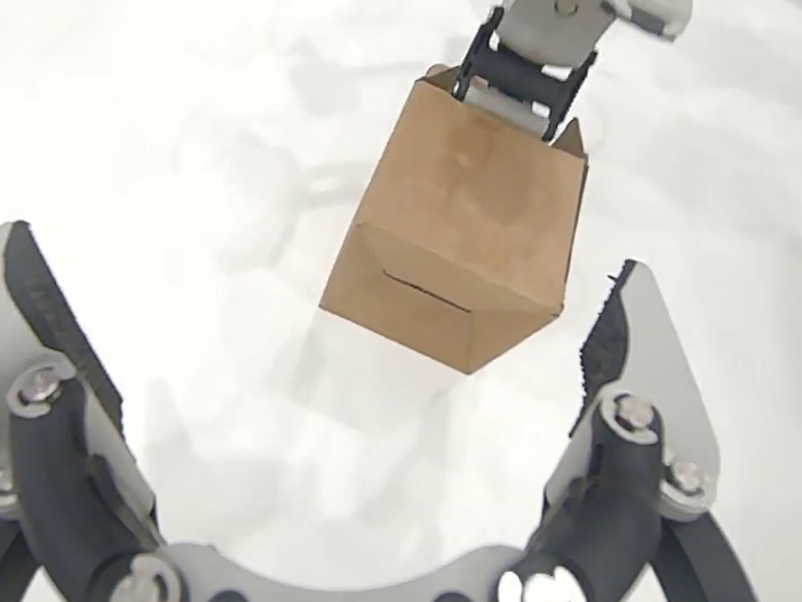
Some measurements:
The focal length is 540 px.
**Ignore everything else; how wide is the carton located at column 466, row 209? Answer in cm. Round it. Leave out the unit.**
8

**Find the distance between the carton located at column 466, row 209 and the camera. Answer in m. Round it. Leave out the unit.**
0.20

